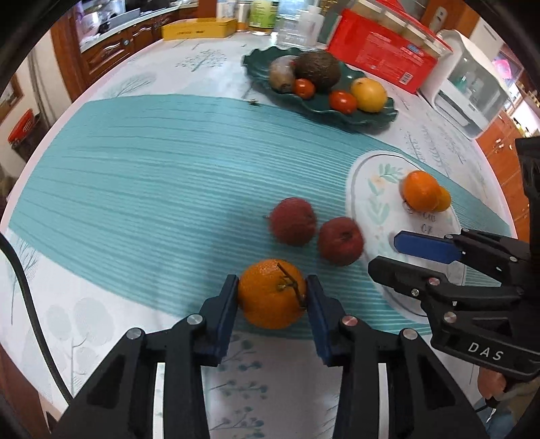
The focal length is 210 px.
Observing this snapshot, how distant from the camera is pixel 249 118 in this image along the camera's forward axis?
19.9 centimetres

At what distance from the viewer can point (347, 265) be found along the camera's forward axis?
0.134m

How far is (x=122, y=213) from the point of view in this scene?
0.443ft

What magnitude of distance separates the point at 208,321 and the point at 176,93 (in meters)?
0.264

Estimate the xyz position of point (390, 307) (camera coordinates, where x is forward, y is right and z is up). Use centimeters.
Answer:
(14.0, 9.9, -6.4)

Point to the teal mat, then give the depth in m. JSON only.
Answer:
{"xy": [152, 175], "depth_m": 0.153}

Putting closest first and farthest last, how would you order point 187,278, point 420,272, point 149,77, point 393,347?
point 393,347 → point 420,272 → point 187,278 → point 149,77

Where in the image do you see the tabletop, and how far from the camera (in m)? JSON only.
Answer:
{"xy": [263, 381], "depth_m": 0.107}

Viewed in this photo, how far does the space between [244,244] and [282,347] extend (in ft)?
0.244

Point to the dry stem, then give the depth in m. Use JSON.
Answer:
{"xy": [291, 279], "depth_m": 0.102}

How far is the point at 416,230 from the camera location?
17.7 centimetres

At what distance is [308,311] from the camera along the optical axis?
9.9 cm

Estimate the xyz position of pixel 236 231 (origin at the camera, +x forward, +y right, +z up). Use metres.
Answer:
(0.146, -0.023, -0.002)

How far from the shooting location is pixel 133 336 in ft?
0.199

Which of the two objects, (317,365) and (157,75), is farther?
(157,75)

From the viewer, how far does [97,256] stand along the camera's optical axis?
0.118 metres

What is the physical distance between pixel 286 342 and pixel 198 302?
6.2 centimetres

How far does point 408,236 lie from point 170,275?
0.178 m

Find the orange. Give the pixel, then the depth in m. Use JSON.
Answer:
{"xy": [271, 299], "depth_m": 0.097}

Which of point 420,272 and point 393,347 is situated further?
point 420,272

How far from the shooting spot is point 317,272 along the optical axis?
0.470ft
